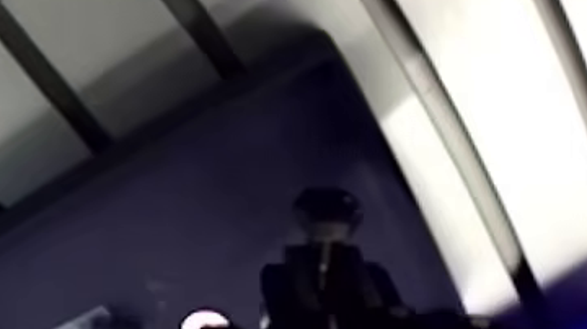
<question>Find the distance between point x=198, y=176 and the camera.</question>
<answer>20.1 centimetres</answer>
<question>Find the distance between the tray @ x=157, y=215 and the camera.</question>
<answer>20.5 centimetres</answer>
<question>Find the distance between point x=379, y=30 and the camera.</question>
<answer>19.5 centimetres</answer>
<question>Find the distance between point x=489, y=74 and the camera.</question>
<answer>20.0 centimetres</answer>
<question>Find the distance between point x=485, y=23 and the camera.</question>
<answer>19.2 centimetres</answer>
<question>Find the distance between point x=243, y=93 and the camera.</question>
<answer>17.1 centimetres</answer>
